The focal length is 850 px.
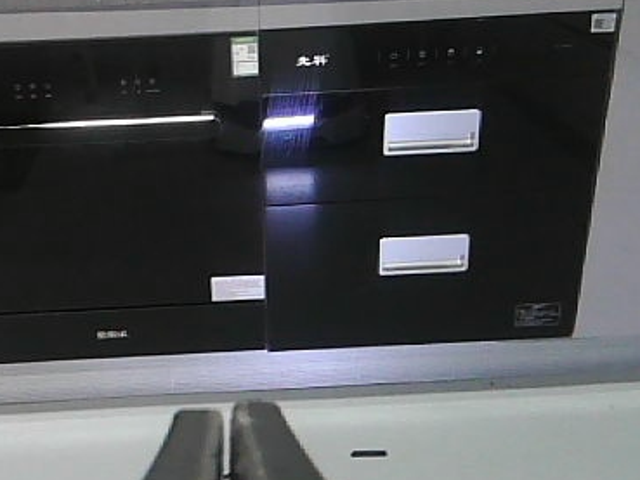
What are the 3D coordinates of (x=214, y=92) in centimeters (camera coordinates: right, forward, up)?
(-17.5, 142.2, 24.4)

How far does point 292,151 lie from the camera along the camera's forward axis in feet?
4.87

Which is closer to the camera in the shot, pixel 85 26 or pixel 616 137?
pixel 85 26

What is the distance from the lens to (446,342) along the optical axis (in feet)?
5.57

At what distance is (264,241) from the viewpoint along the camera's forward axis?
1551 millimetres

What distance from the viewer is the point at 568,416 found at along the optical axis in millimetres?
1662

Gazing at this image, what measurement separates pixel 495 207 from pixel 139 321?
677 mm

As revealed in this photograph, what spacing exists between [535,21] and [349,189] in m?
0.40

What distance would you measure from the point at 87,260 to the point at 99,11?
1.453 ft

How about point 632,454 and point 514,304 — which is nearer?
point 632,454

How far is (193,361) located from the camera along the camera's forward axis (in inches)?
64.99

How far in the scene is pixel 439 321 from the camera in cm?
167.5

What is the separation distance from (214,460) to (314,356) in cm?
159.1

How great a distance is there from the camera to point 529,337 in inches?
67.45

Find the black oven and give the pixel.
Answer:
(92,196)

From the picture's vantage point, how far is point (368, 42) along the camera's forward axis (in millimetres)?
1422

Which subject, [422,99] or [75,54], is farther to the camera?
[422,99]

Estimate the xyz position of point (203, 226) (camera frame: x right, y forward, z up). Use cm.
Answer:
(-20.6, 151.9, 2.4)
